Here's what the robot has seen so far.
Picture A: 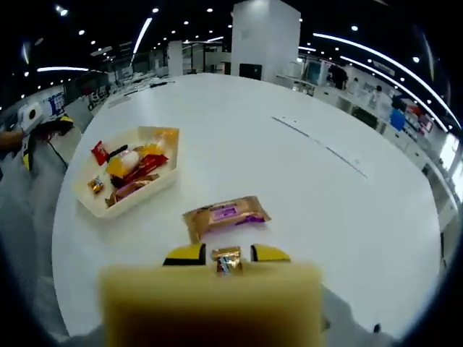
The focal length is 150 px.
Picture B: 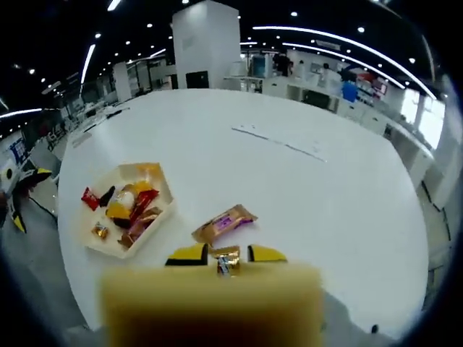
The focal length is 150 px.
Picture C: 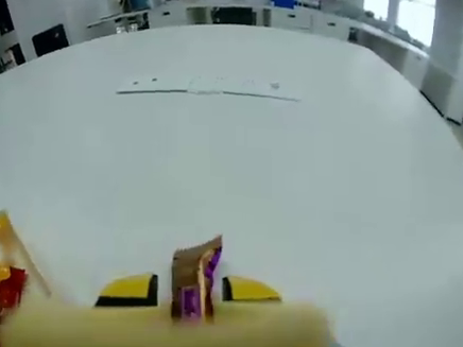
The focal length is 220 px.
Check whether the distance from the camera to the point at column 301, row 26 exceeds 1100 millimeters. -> Yes.
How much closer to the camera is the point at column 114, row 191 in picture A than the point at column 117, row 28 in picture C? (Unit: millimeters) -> 2316
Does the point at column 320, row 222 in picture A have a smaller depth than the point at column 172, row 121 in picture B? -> Yes.
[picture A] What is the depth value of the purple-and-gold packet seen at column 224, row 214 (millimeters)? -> 149
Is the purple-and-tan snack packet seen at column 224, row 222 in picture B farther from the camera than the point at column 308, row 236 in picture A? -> Yes.
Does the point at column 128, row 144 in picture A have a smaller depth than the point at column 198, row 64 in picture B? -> Yes.
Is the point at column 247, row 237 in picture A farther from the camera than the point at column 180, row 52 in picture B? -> No.
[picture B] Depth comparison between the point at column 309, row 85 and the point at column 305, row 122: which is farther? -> point at column 309, row 85
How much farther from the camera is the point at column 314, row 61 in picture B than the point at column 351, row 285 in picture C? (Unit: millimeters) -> 3541
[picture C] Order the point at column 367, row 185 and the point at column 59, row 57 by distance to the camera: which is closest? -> point at column 367, row 185
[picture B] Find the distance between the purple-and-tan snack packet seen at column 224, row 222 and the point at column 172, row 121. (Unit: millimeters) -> 497
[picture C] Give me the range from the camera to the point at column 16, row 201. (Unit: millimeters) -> 164
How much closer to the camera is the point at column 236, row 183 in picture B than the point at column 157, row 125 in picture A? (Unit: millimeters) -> 73
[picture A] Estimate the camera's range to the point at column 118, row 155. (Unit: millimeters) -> 179
